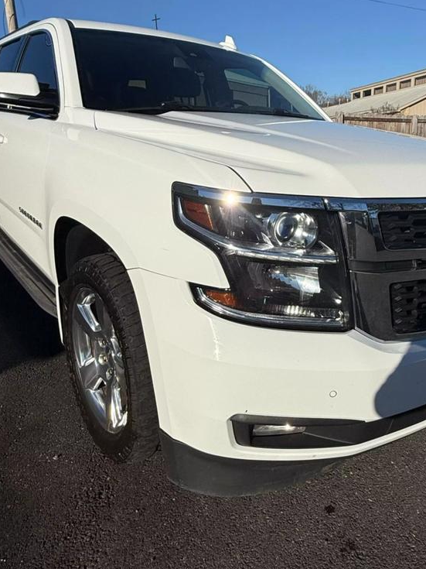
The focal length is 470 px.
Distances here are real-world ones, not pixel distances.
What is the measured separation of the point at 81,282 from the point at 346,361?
1.15 metres

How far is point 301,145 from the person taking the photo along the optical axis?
1.74 m

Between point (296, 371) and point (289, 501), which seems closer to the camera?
point (296, 371)

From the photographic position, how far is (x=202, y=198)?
1.42 m

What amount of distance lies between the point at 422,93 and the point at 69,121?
35934 millimetres

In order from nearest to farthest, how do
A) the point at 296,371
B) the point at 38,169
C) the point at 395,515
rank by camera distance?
the point at 296,371 < the point at 395,515 < the point at 38,169

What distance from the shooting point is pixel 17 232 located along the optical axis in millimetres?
3187

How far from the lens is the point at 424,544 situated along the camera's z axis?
71.3 inches

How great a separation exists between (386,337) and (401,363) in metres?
0.09

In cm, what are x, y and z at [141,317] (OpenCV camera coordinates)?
(-24, 11, 167)

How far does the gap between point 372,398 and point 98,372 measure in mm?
1265

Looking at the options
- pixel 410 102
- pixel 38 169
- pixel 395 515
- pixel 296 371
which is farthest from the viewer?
pixel 410 102

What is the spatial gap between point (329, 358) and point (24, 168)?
217 centimetres

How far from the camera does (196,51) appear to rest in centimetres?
318

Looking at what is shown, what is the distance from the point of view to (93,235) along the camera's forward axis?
2106 mm

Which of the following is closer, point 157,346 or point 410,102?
point 157,346

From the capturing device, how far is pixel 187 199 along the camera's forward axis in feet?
4.77

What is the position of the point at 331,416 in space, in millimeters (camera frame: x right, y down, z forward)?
(367, 406, 1473)

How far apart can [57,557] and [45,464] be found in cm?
52

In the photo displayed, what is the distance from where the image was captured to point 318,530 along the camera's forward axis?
6.17ft

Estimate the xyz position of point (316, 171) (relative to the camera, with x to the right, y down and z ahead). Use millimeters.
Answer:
(328, -358, 1463)

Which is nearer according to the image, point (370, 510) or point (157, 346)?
point (157, 346)

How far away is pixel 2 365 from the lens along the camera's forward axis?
3.09m
